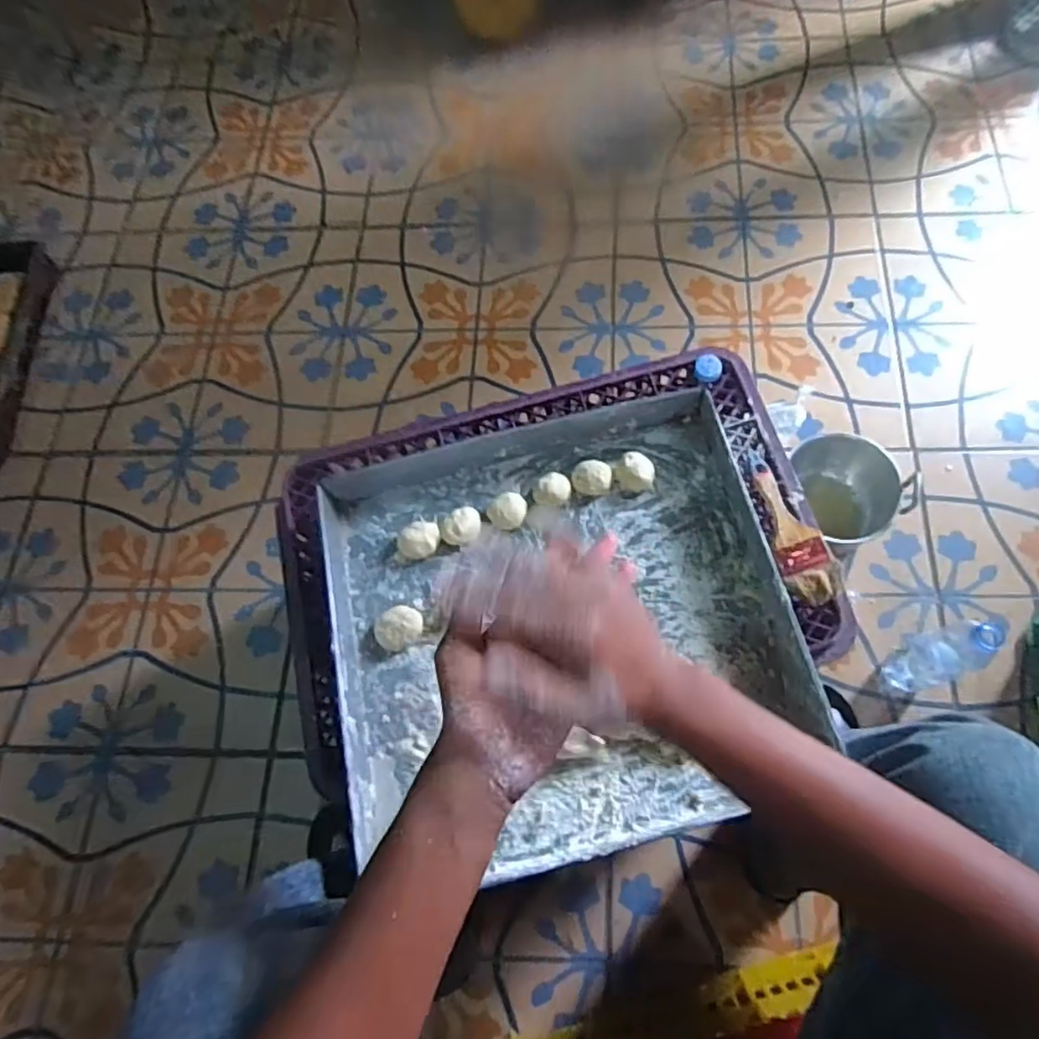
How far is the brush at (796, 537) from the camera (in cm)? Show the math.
Edges: (757, 465), (826, 604)
Real size across the view ≈ 17.5 cm
Apparent size = √((826 − 757)² + (604 − 465)²) = 155 px
Focal length ≈ 640 px
Depth = focal length × real size ÷ apparent size = 640 × 17.5 ÷ 155 = 72.3 cm
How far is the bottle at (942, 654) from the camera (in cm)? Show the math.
Edges: (878, 677), (1005, 639)
Real size across the view ≈ 17.5 cm
Apparent size = √((1005 − 878)² + (677 − 639)²) = 133 px
Depth = focal length × real size ÷ apparent size = 640 × 17.5 ÷ 133 = 84.2 cm
